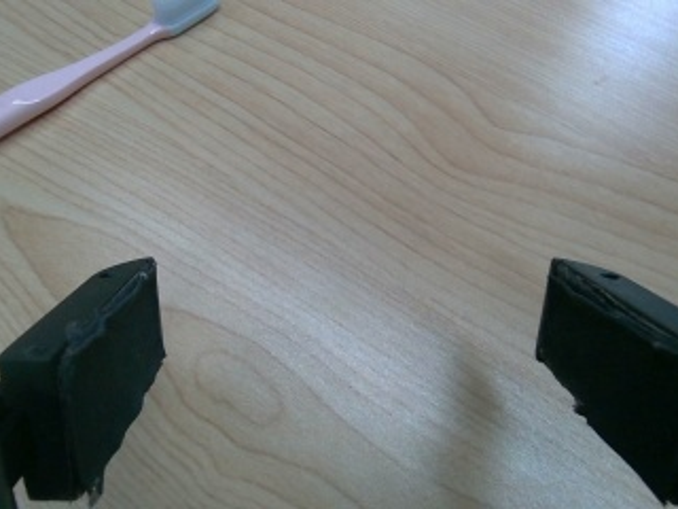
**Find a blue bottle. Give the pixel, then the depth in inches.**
No blue bottle in view, so I can't say.

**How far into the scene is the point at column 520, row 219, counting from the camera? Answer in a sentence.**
The depth at the point at column 520, row 219 is 5.7 inches.

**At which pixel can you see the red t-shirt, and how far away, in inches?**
I don't see the red t-shirt anywhere in the frame.

